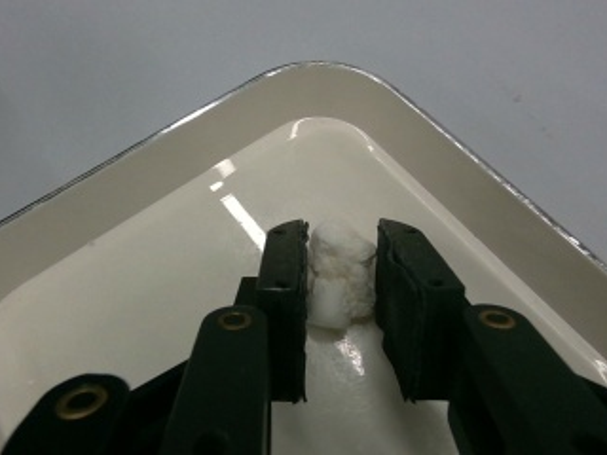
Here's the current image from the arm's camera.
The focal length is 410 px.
Judging from the image, how far is the surface at x=112, y=349 from the white square tray @ x=141, y=154?
=> ~5.4cm
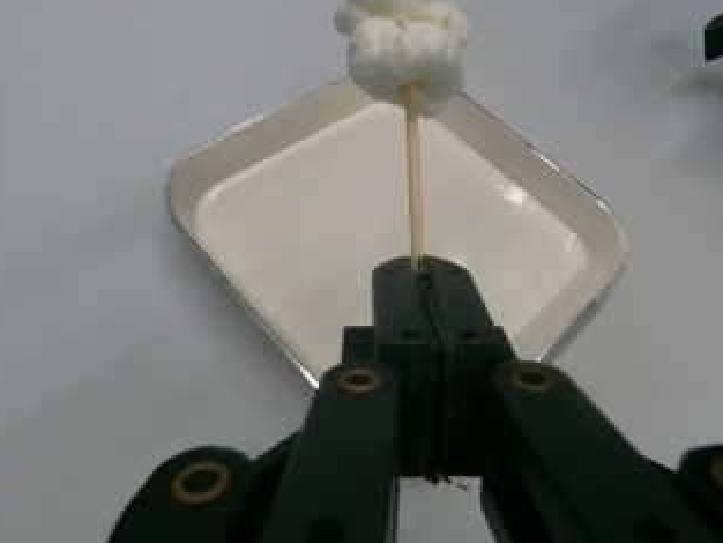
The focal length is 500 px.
Judging from the image, how far is the surface at x=488, y=356 from the surface at x=252, y=396?
=> ~11.2cm
